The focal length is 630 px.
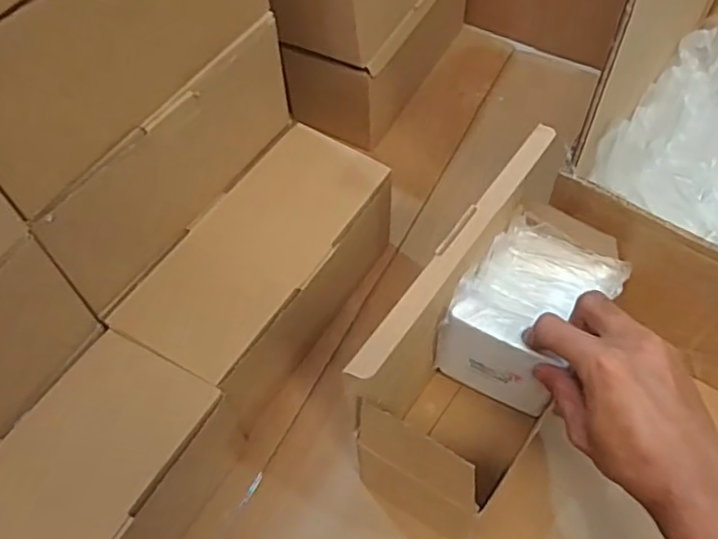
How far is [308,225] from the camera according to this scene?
46.5cm

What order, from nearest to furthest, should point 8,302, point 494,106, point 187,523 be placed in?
1. point 8,302
2. point 187,523
3. point 494,106

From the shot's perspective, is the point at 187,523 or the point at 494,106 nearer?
the point at 187,523

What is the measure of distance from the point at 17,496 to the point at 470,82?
1.818ft

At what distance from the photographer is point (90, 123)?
0.358 metres

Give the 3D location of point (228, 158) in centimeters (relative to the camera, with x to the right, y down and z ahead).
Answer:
(-8.9, -7.6, 47.2)

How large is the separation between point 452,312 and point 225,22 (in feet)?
0.746

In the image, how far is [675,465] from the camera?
0.981 ft

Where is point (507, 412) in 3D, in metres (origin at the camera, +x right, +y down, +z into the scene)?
(0.117, 0.111, 0.466)

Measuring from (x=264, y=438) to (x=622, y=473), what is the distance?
0.266 metres

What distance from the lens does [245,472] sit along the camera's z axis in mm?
464

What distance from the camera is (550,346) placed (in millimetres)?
342

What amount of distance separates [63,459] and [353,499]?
0.618 ft

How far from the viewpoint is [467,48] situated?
0.714 m

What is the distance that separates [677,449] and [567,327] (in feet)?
0.282

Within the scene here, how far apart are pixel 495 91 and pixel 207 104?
0.363m

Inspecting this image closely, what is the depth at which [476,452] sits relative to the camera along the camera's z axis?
0.451 m

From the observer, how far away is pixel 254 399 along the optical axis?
46.7cm

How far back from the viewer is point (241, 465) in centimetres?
46.6

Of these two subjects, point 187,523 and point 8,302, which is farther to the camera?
point 187,523

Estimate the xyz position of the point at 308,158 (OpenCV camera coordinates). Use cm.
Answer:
(-3.5, -8.3, 50.4)

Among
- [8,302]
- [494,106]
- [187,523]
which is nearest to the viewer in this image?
[8,302]
